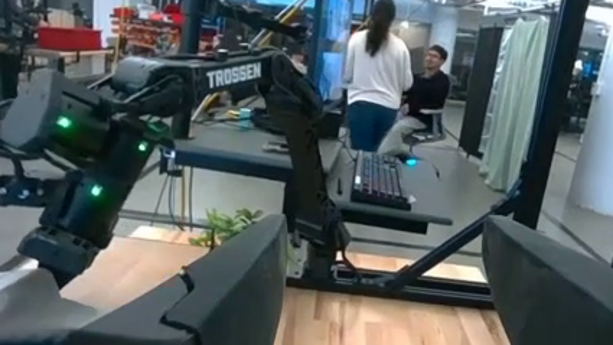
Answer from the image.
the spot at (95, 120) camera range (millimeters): 442
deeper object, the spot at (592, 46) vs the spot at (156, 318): spot at (592, 46)
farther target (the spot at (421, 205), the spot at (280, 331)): spot at (421, 205)
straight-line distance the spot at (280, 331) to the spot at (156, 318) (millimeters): 758
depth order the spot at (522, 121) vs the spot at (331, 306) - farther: spot at (522, 121)
